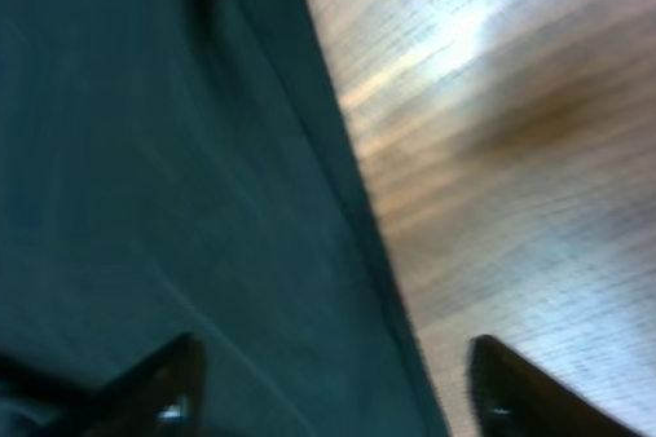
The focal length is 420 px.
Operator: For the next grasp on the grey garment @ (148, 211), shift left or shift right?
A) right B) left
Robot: B
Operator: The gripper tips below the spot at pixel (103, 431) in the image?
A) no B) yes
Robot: A
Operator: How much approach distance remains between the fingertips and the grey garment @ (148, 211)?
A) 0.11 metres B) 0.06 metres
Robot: A
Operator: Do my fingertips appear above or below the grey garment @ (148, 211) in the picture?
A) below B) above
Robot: A
